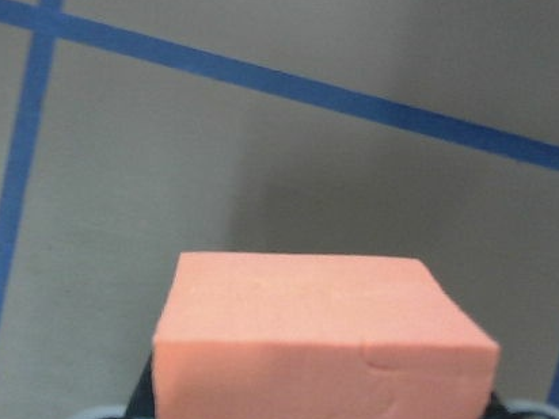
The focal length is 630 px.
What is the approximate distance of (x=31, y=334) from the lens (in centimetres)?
25.4

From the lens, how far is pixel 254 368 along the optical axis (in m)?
0.11

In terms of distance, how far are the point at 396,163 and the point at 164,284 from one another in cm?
10.7

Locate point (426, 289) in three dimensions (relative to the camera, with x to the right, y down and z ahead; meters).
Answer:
(0.032, 0.018, 0.140)

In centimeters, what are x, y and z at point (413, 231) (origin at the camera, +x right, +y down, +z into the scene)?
(5.5, 0.9, 26.0)

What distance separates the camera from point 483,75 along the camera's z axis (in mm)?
256

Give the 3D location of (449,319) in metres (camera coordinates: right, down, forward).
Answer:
(0.033, 0.022, 0.125)

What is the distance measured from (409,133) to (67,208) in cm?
14.2

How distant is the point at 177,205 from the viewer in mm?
255

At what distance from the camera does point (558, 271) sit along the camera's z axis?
10.41 inches

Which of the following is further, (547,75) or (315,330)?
(547,75)

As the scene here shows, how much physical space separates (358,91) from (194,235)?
8.7 cm

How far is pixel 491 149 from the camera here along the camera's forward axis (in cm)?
25.7

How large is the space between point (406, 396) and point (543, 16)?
0.662ft

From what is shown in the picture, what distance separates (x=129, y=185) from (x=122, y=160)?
0.01 meters

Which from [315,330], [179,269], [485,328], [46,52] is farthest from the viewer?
[485,328]

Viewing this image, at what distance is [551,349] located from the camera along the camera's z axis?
266mm

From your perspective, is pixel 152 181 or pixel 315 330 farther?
pixel 152 181

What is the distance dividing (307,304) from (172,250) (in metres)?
0.13

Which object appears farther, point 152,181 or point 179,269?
point 152,181

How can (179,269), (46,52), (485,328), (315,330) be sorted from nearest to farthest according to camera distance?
(315,330) < (179,269) < (46,52) < (485,328)

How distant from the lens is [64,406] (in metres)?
0.26

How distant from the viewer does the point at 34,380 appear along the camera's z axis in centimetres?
25.5
